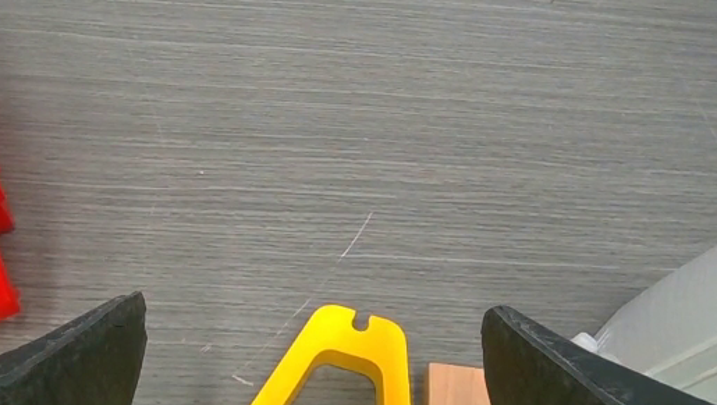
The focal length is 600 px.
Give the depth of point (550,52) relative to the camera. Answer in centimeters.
About 35.3 cm.
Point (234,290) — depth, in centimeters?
About 24.0 cm.
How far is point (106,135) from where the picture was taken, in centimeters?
About 27.9 cm.
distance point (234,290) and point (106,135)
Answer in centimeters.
About 10.3 cm.
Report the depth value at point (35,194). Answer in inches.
About 10.0 in.
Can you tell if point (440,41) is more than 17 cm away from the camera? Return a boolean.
True
